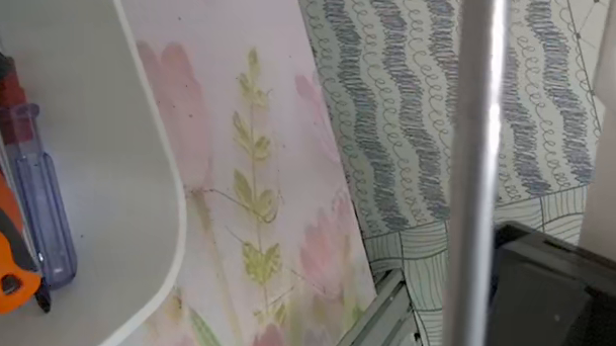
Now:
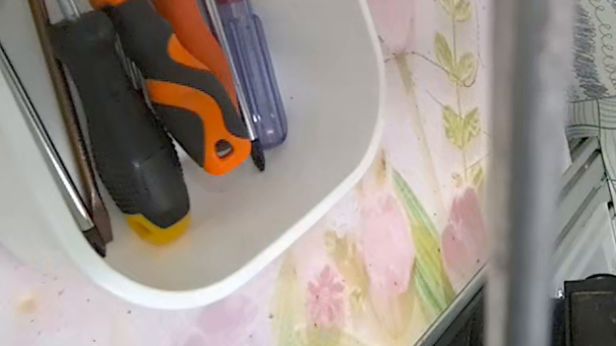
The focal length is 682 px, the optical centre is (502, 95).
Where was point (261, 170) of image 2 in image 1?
[46, 311]
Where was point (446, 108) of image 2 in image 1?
[246, 244]
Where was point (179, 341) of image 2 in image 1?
out of view
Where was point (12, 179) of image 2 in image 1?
out of view
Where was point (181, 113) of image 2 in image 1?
out of view
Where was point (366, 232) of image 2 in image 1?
out of view
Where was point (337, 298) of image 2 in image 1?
out of view
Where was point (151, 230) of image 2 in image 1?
out of view
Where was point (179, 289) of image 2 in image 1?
out of view
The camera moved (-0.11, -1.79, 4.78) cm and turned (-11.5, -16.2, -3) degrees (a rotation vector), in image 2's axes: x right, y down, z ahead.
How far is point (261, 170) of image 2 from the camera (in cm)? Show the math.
Match in image 1: (46, 311)
Lens distortion: small, but non-square pixels can throw off triangulation
Estimated depth ≈ 32.2 cm
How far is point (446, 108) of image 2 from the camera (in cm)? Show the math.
Match in image 1: (246, 244)
Lens distortion: small, but non-square pixels can throw off triangulation
Estimated depth ≈ 49.7 cm
